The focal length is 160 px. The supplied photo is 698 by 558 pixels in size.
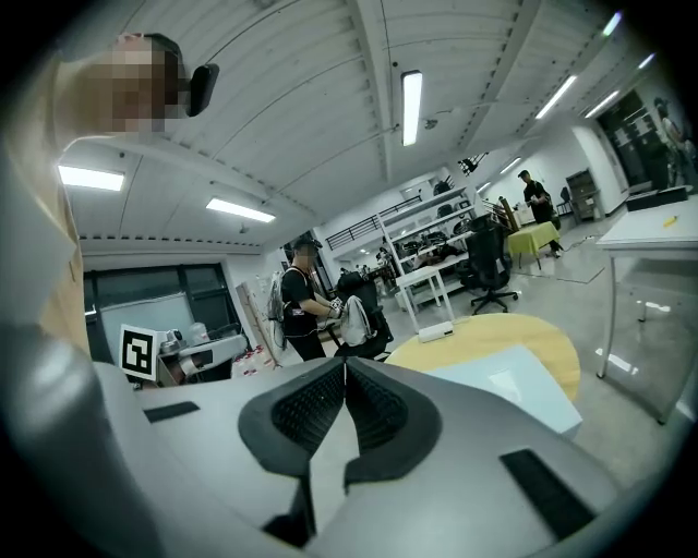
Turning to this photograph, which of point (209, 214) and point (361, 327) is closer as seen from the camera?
point (361, 327)

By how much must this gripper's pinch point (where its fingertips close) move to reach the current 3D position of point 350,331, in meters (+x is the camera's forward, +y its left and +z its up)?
(1.455, -0.036, -0.481)

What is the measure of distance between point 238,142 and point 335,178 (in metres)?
1.863

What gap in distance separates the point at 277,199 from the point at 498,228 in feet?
10.649

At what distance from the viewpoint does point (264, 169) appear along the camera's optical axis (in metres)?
1.995

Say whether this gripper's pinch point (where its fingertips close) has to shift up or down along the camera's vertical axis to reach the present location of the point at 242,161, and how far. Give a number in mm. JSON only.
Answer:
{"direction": "up", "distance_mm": 1559}

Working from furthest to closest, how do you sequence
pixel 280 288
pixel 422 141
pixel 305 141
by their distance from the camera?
pixel 422 141
pixel 305 141
pixel 280 288

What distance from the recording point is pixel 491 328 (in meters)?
0.478

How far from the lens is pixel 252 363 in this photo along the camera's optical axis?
8.529ft

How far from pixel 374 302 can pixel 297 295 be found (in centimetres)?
83.9

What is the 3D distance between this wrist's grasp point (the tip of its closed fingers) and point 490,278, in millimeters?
2181

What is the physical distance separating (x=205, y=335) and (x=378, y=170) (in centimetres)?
440.9

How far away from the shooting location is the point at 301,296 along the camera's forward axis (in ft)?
4.321

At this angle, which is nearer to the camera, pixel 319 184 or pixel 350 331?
pixel 350 331

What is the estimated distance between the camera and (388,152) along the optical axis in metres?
2.287

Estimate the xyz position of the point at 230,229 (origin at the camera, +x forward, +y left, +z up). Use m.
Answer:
(3.004, 2.476, 1.013)

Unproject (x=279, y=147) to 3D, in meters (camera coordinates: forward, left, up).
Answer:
(1.738, 0.883, 1.690)

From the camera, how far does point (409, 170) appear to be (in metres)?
3.381

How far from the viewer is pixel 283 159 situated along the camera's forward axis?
1967 mm

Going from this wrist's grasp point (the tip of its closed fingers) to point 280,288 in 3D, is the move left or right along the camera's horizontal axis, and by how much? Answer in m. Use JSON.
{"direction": "left", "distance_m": 0.575}

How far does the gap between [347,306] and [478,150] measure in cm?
459.8

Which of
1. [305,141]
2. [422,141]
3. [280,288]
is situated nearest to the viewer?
[280,288]

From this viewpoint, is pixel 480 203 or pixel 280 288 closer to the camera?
pixel 280 288

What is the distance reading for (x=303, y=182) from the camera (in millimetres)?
2664

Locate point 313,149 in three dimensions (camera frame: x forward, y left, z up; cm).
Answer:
(200.9, 49.0, 183.6)

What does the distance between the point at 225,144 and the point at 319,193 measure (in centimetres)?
206.8

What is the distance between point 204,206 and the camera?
80.11 inches
